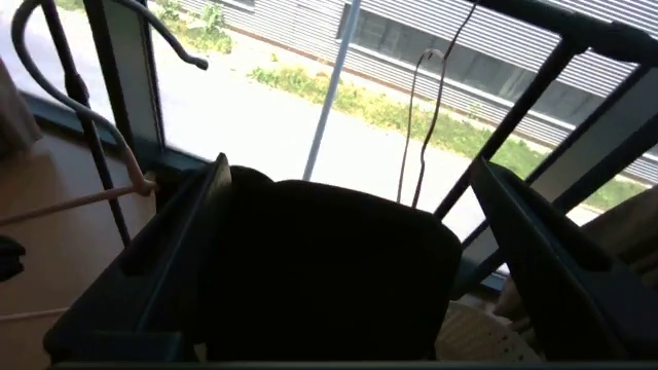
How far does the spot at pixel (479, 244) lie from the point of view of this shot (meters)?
approx. 0.742 m
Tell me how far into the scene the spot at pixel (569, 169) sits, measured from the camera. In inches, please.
approx. 22.2 in
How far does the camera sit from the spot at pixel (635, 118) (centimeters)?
approx. 47.9 cm
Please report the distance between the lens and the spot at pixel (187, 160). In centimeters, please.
approx. 96.2 cm
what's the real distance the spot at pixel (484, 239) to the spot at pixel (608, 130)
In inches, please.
approx. 12.6 in
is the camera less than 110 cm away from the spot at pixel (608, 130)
yep
